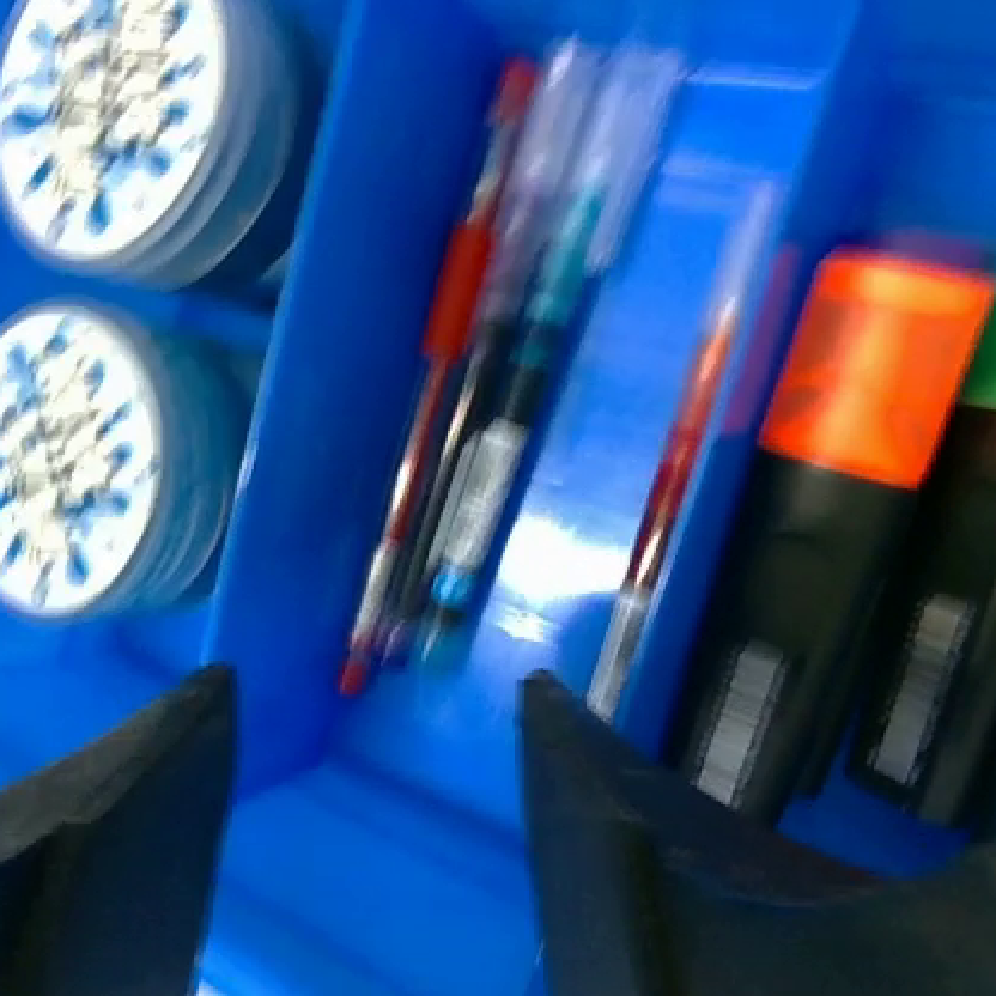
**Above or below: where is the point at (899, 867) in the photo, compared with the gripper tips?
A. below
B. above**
A.

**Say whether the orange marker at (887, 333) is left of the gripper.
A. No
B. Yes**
A.

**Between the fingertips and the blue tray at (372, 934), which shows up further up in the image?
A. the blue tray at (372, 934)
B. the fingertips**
B.

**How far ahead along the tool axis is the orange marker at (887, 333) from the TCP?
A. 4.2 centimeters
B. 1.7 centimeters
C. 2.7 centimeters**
A.

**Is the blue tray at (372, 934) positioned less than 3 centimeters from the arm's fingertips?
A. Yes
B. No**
B.

